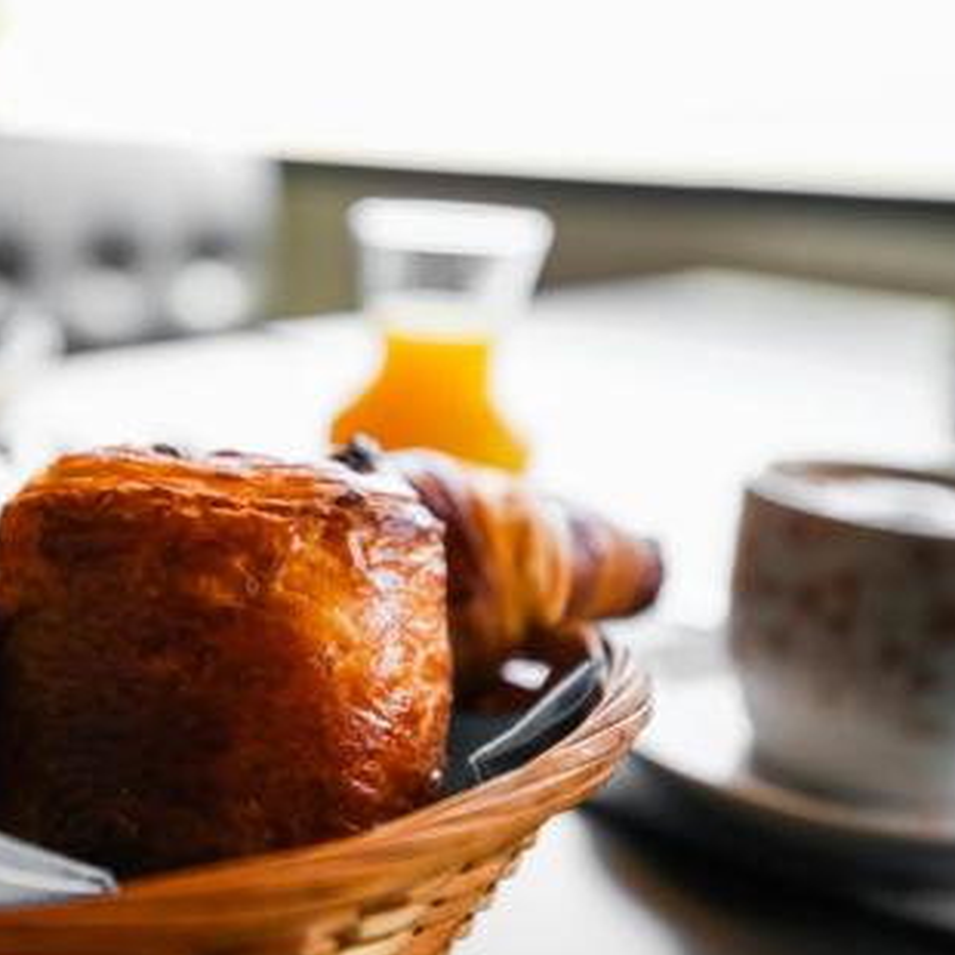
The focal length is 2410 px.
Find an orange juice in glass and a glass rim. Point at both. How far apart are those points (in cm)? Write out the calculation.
Orange juice in glass: pixel (442, 321), depth ≈ 85.3 cm
Glass rim: pixel (451, 226), depth ≈ 86.8 cm
Offset across the image ≈ 3.6 cm
Depth offset = 86.8 - 85.3 = 1.5 cm
Straight-line distance = √(offset across the image² + depth offset²) = √(3.6² + 1.5²) = 3.9 cm
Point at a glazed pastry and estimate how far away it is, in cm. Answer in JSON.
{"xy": [214, 654], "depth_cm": 49.5}
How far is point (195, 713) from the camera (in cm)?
49.3
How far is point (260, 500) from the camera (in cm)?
51.2
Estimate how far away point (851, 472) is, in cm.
66.1
